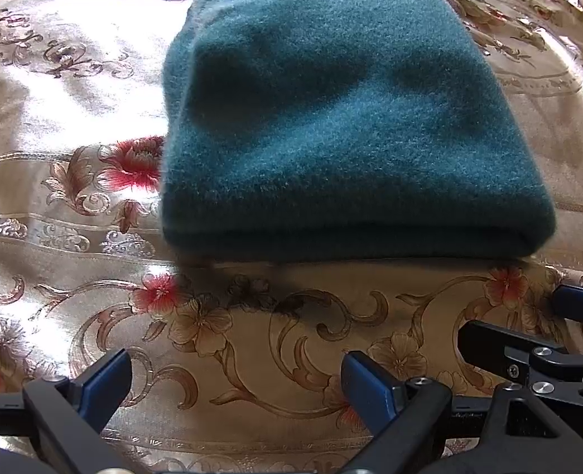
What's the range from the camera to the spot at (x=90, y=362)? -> Estimated at 16.3 centimetres.
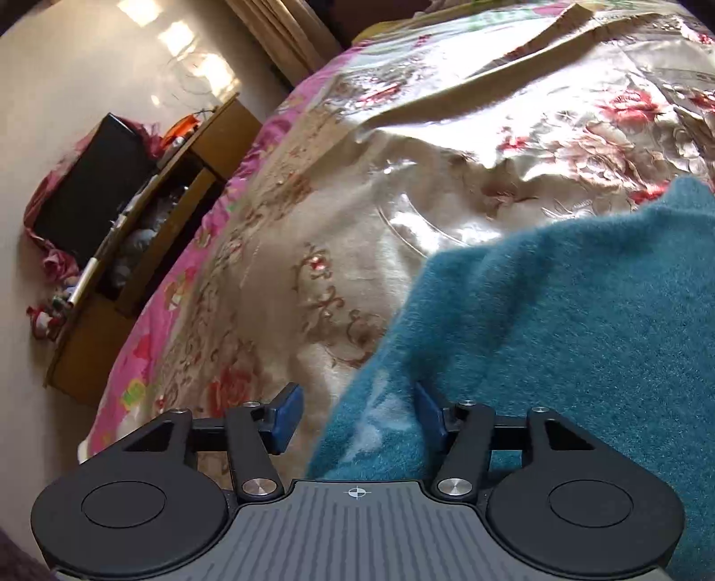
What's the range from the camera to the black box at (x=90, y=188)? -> Estimated at 100.5 centimetres.
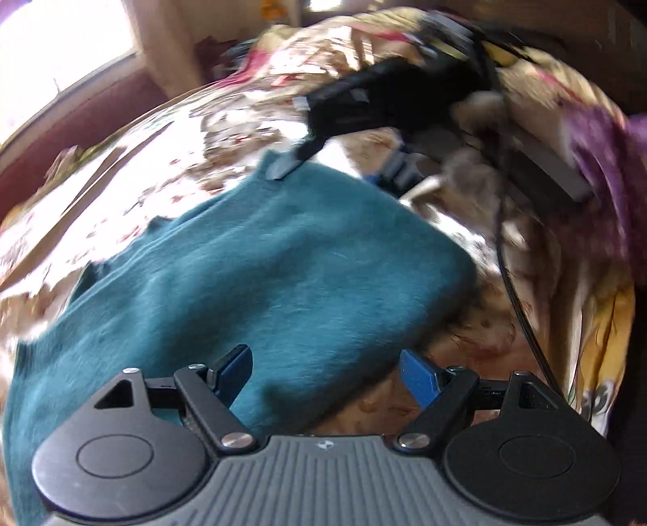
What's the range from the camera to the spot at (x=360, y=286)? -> Estimated at 19.3 centimetres.
